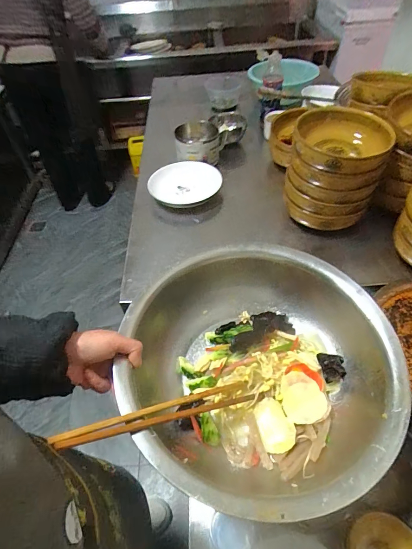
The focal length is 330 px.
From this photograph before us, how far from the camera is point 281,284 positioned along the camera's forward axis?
0.531 meters

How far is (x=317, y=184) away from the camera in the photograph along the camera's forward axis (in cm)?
71.9

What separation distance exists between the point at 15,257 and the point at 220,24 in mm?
2024

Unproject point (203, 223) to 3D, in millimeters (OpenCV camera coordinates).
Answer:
(-6, -136, 880)

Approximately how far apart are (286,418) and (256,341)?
11.8cm

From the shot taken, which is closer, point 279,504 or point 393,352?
point 279,504

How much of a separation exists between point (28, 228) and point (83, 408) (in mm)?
1248

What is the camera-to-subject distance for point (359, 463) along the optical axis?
0.334 metres

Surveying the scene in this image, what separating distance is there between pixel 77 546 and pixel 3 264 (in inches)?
81.84

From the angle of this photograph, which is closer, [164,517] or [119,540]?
[119,540]

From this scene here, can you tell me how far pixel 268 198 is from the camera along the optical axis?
94.2 centimetres

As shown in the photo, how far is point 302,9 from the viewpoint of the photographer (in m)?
2.164

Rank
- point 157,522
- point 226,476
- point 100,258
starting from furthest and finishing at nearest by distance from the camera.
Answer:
point 100,258, point 157,522, point 226,476

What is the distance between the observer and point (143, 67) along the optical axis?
78.87 inches

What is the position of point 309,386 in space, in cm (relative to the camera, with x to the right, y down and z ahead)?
(13.8, 15.0, 44.3)

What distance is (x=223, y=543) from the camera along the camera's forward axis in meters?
0.524

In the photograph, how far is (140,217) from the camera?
88.5 cm

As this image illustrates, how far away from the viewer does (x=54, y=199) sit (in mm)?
2494

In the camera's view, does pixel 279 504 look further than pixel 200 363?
No

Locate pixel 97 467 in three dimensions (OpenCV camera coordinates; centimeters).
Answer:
(-20.0, 35.7, 61.3)

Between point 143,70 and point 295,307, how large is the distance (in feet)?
6.705

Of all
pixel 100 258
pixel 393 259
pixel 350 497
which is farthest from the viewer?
pixel 100 258

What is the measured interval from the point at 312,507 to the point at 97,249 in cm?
188.4
